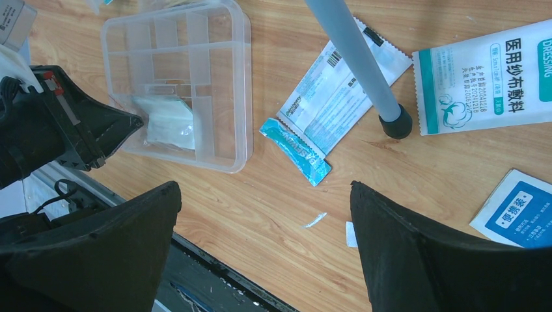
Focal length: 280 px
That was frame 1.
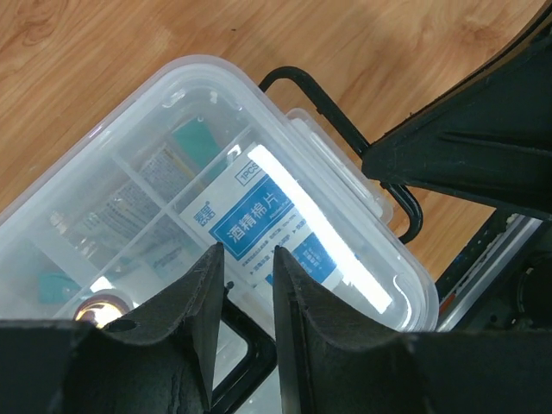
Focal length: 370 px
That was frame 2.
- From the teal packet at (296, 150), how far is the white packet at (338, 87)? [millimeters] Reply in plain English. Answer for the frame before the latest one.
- Straight line: 66 mm.
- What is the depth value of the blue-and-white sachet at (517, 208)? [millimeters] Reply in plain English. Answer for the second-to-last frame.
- The blue-and-white sachet at (517, 208) sits about 182 mm away.
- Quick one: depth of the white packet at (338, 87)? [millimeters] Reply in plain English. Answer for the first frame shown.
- I'd estimate 224 mm.
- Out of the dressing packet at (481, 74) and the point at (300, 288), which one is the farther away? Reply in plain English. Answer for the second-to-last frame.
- The point at (300, 288) is the more distant one.
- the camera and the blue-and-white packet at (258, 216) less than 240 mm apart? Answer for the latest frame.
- Yes.
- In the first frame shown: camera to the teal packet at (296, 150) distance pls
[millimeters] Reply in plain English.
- Roughly 253 mm from the viewpoint.
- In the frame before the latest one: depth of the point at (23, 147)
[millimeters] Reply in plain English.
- That's 228 mm.
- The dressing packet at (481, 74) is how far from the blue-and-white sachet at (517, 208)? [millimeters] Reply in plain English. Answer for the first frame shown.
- It comes to 91 mm.
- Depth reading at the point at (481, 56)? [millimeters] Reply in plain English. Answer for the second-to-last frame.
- Its depth is about 175 mm.
